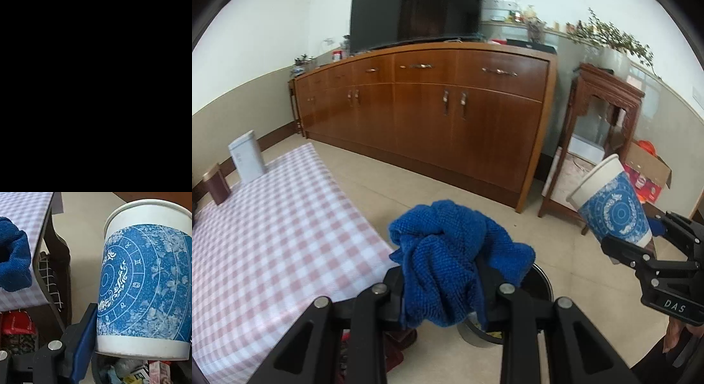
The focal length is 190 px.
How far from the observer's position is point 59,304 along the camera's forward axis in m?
0.688

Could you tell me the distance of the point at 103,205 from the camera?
1.471 metres

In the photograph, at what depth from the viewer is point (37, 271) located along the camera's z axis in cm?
33.7

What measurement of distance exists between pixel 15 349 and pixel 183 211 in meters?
0.649

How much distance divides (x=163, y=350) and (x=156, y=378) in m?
0.457

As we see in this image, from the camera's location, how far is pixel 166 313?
86 millimetres

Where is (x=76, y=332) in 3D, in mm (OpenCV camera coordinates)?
(-11, 22, 97)

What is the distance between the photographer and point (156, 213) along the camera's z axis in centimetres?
9.5

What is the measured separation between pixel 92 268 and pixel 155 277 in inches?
34.78

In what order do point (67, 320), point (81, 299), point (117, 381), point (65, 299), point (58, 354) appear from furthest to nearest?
point (81, 299)
point (65, 299)
point (67, 320)
point (117, 381)
point (58, 354)

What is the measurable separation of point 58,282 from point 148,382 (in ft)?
1.675

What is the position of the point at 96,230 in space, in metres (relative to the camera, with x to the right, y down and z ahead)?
(-0.004, -0.367, 1.214)

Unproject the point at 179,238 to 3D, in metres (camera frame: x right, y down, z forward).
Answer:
(0.043, -0.026, 0.092)

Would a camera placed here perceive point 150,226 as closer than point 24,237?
Yes

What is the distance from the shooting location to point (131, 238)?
9.7cm

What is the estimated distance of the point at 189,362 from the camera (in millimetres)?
416

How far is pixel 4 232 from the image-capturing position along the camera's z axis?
0.171 meters

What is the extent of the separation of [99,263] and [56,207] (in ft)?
1.199

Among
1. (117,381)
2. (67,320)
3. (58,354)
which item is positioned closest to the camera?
(58,354)

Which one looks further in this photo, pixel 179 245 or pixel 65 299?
pixel 65 299

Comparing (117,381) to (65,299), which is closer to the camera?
(117,381)

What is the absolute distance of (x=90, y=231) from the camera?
120.5 cm

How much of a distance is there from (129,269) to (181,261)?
1.07 inches
